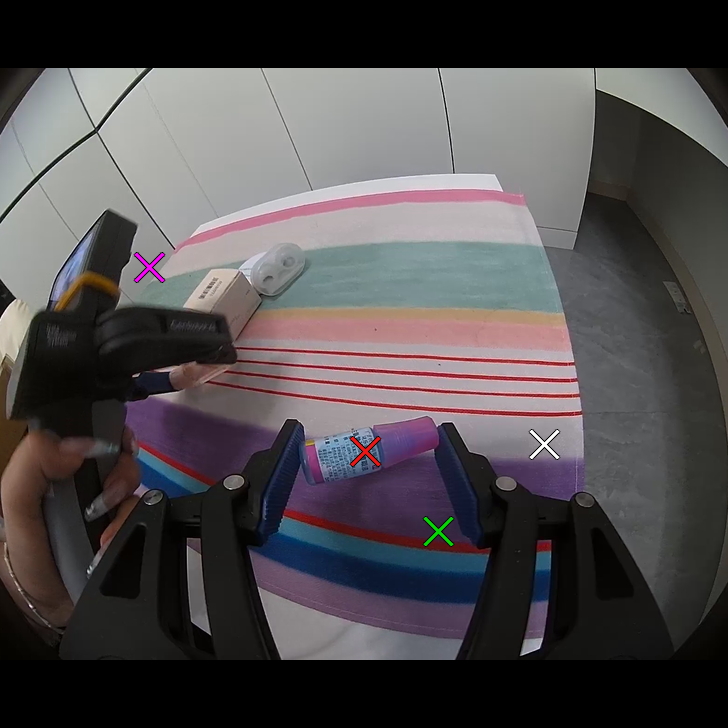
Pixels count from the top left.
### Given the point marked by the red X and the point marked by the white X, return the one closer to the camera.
The point marked by the red X

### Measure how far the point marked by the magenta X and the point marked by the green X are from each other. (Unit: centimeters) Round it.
156 centimetres

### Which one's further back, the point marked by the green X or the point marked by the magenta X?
The point marked by the magenta X

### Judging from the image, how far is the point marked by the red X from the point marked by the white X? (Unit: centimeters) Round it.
11 centimetres

